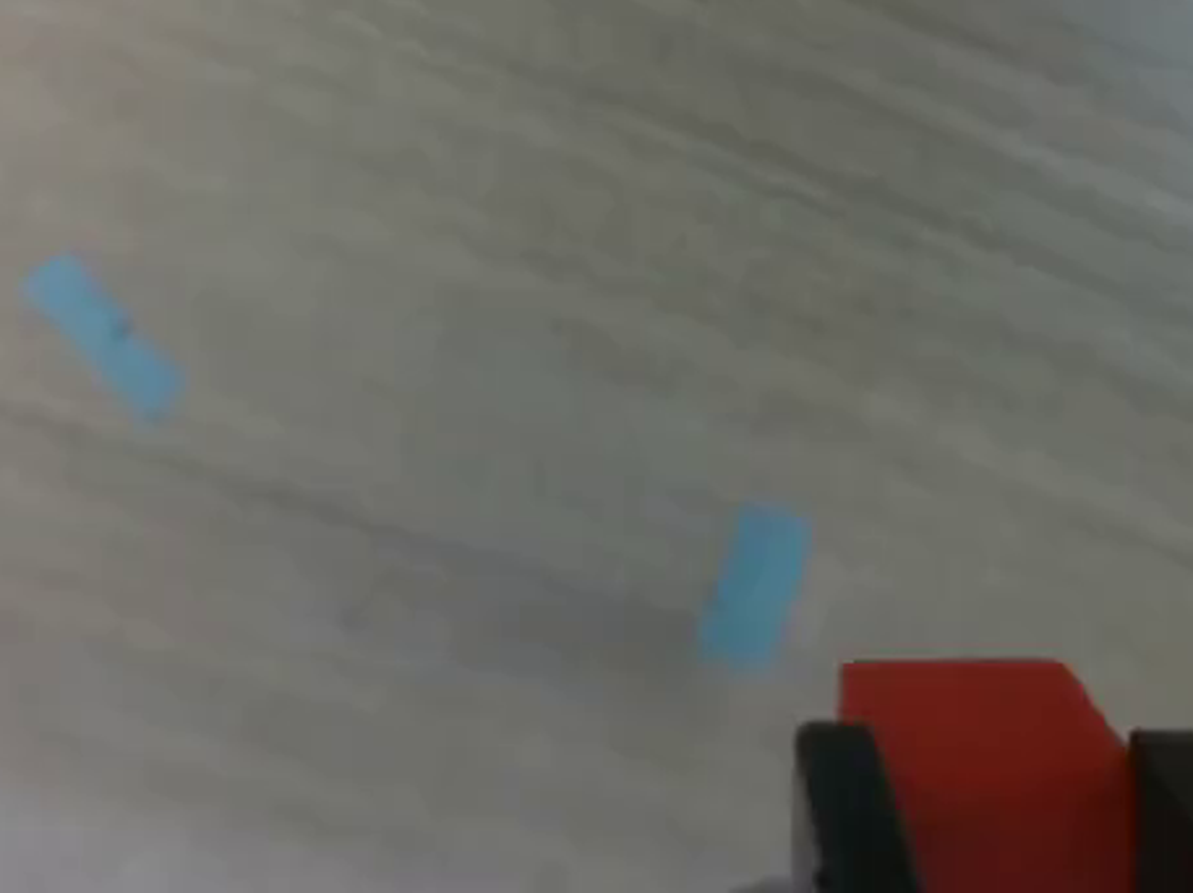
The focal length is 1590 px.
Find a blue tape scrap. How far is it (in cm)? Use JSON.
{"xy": [63, 291], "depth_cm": 20.5}
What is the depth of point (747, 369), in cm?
21.3
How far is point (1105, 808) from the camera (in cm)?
14.7
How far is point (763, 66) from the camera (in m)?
0.202
